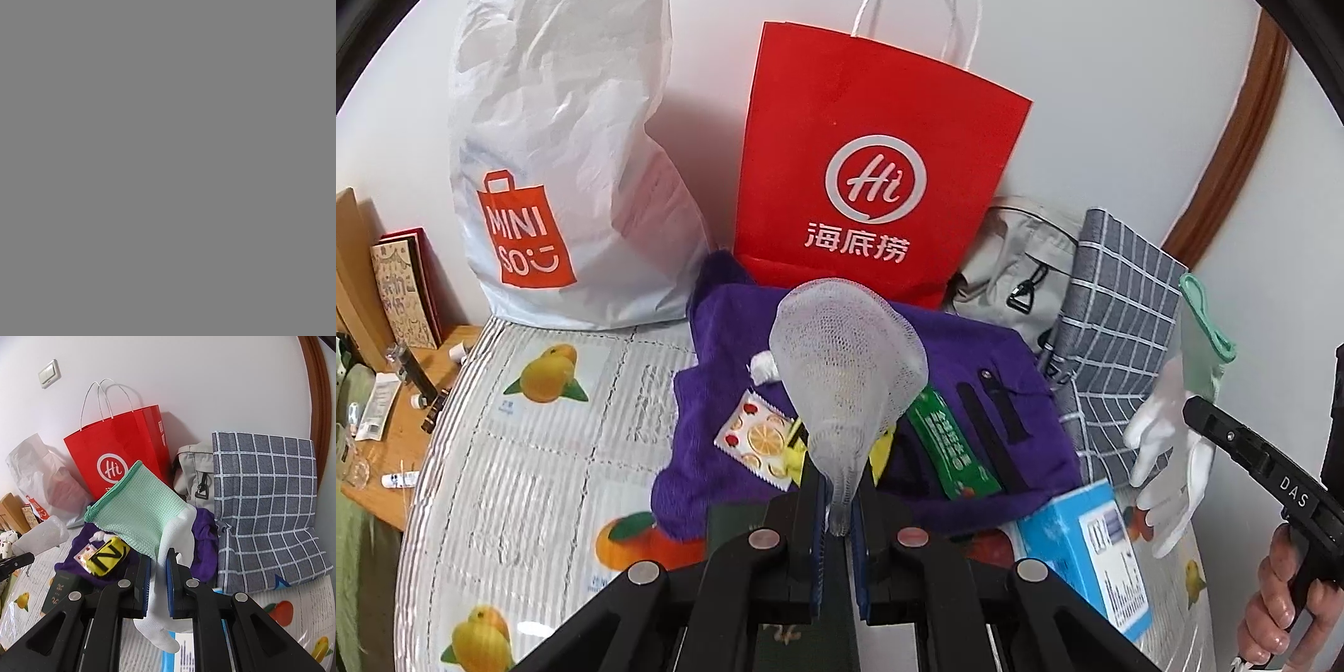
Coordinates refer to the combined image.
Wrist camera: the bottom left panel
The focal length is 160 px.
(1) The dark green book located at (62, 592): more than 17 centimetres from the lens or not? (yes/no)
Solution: yes
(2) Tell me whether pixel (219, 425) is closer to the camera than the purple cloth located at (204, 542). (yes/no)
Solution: no
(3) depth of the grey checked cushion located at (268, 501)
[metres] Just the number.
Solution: 0.284
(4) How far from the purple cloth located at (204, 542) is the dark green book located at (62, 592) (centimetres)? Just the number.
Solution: 30.7
